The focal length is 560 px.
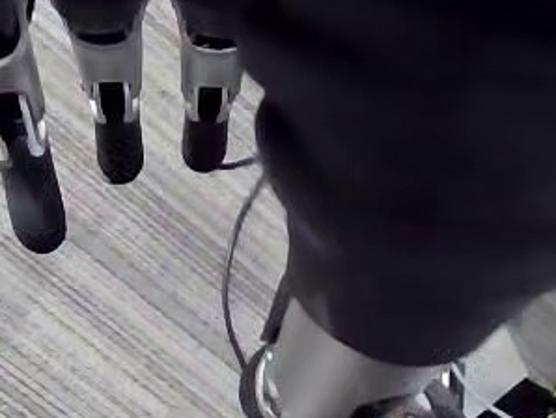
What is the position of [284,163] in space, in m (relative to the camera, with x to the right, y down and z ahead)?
(0.000, -0.005, 0.071)

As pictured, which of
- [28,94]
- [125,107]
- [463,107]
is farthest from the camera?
[125,107]

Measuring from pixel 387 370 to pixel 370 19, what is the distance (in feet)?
0.176

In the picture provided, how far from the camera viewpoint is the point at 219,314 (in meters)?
0.591

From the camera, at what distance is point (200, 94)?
17.3 centimetres

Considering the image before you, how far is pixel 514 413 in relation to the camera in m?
0.692

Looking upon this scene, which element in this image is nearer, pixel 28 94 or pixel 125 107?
pixel 28 94

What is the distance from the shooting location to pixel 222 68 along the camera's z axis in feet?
0.522

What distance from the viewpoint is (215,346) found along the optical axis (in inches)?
22.77

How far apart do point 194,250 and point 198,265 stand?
17mm

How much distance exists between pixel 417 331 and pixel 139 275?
513 millimetres

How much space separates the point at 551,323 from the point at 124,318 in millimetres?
587

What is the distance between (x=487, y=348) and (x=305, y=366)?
2.175ft

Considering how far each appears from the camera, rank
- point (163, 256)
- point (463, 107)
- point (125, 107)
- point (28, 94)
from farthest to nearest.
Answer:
point (163, 256), point (125, 107), point (28, 94), point (463, 107)

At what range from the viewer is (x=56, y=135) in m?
0.565

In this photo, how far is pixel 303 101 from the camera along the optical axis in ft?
0.206

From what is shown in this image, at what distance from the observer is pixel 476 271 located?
0.068 metres

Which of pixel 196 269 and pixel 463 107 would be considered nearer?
pixel 463 107

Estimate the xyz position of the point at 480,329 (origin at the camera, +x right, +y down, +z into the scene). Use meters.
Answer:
(0.026, 0.016, 0.079)

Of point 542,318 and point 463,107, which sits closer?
point 463,107

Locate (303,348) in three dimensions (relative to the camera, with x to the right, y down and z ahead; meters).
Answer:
(0.004, 0.023, 0.093)

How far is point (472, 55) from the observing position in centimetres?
5.3
